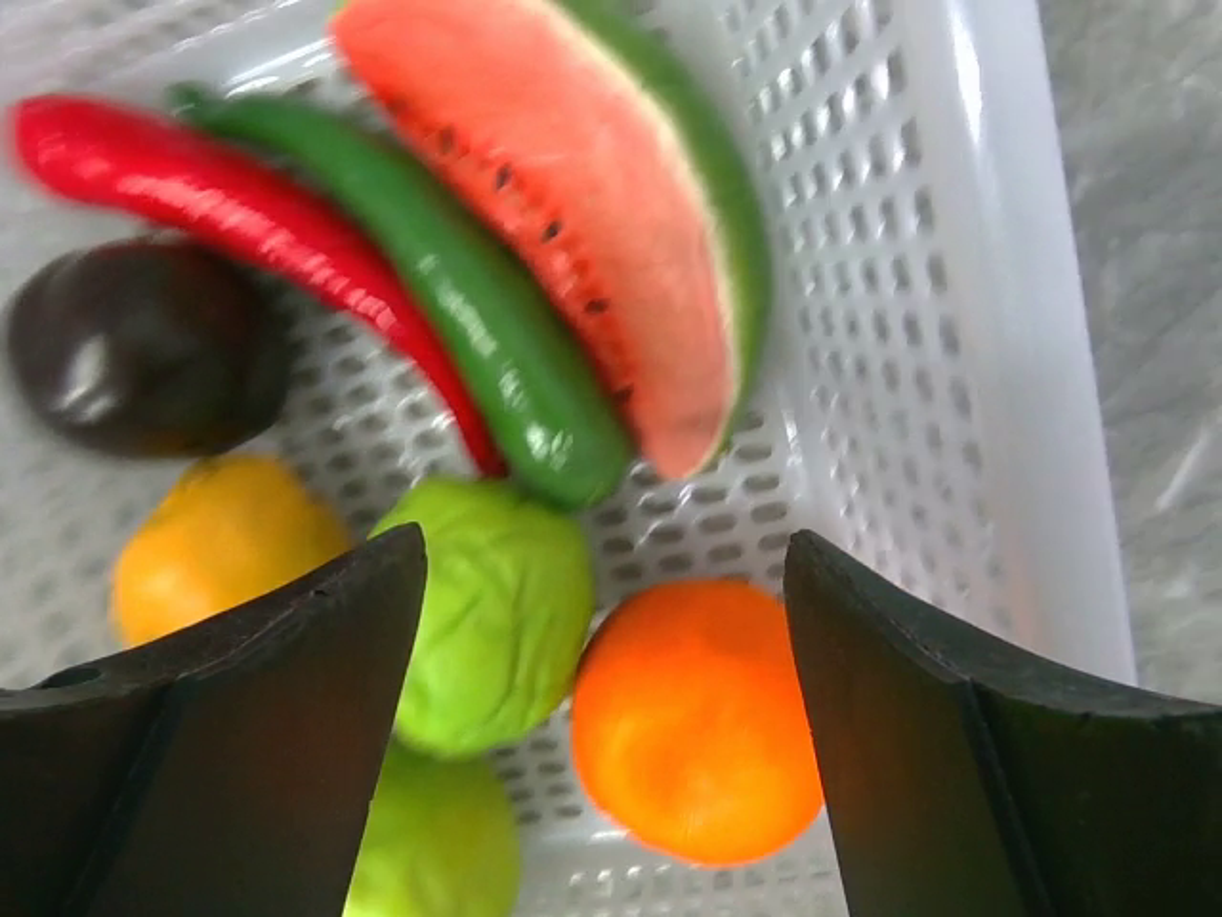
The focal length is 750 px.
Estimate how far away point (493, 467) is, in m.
0.22
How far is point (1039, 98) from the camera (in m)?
0.10
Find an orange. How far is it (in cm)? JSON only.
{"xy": [694, 749], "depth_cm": 18.1}
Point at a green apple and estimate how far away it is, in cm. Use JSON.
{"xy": [506, 612], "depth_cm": 17.9}
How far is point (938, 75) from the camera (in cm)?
10.3
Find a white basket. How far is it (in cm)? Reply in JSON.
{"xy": [923, 428], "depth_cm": 14.4}
